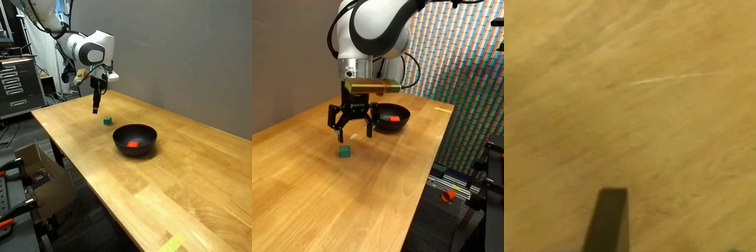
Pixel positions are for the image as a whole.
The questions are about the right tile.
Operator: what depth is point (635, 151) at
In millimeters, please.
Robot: Around 250 mm
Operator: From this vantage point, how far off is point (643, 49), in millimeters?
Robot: Around 249 mm
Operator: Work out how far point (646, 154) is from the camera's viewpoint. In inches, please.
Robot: Around 9.8 in
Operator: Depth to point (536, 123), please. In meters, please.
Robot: Around 0.250 m
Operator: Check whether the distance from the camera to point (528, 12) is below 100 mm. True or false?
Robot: False
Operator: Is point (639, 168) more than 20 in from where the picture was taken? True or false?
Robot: False
